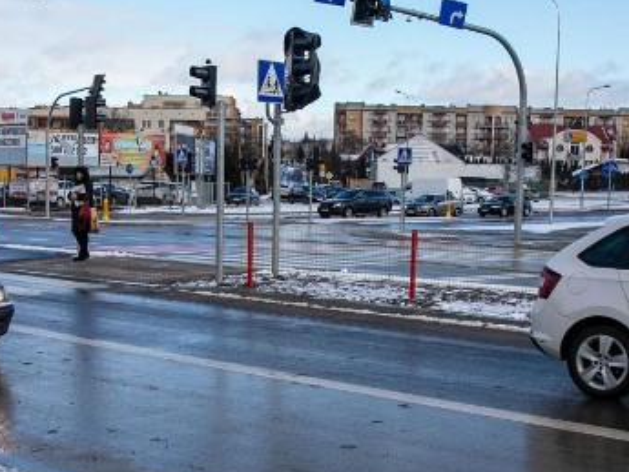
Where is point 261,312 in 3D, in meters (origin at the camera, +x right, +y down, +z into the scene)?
(-0.73, 1.05, 14.52)

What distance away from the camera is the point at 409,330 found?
1295 cm

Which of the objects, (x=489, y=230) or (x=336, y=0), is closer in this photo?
(x=336, y=0)

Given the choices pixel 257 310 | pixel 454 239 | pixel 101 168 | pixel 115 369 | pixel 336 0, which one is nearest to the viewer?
pixel 115 369

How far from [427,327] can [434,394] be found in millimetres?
4341

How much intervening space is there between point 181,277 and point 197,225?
72.8 feet

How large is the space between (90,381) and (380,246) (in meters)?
19.4

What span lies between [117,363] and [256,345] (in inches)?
71.4

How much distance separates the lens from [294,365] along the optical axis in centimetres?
1027

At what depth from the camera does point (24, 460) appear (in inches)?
263

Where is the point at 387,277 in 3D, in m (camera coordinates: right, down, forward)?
(1.26, 0.75, 18.75)

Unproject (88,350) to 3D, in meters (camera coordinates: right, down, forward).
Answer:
(-2.38, 1.21, 11.01)

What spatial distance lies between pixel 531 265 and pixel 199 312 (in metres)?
10.9

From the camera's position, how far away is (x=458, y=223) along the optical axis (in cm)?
4593

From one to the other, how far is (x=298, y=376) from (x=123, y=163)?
2805 inches

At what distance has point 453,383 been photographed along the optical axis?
9.48 metres

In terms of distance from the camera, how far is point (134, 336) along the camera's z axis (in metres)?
12.1

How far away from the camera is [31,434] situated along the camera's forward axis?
7.35 metres

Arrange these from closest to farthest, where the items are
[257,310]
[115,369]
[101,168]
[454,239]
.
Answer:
[115,369] → [257,310] → [454,239] → [101,168]

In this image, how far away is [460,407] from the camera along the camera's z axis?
8480 mm

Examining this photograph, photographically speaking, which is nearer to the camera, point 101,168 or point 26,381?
point 26,381

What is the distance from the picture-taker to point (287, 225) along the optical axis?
43223mm
